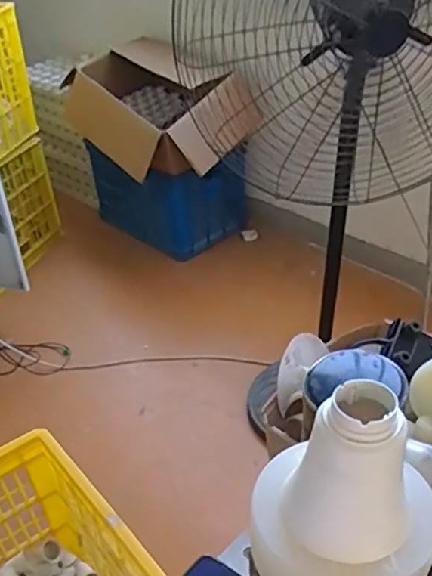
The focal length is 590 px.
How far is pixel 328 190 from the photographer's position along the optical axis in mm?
1385

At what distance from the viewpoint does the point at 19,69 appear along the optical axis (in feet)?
8.445

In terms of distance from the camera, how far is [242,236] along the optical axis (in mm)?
2743

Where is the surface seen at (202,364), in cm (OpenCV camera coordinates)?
(-4.6, 26.6, 195.1)

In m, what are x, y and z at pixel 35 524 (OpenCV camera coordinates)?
(-0.416, 0.544, 1.267)

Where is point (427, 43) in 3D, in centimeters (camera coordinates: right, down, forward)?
(36.7, -40.9, 114.8)

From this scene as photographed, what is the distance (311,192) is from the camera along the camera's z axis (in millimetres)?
1384

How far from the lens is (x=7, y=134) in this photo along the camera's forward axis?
8.101ft

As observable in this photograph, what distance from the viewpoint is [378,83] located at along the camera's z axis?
1181 mm

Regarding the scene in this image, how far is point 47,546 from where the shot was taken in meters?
1.275

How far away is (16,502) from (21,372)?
0.826 metres

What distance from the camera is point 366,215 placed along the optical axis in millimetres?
2297

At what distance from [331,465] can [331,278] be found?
4.599 feet

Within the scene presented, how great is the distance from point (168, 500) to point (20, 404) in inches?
23.43

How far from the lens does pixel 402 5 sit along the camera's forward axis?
1081 millimetres
